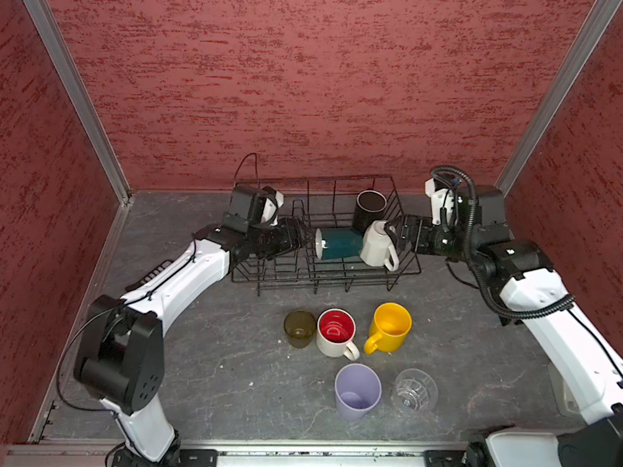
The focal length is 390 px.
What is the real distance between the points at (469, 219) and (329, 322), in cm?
44.5
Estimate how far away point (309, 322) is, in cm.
88.5
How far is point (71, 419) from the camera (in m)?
0.811
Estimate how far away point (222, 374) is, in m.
0.876
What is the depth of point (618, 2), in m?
0.822
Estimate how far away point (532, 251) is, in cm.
54.5
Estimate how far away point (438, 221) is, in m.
0.699
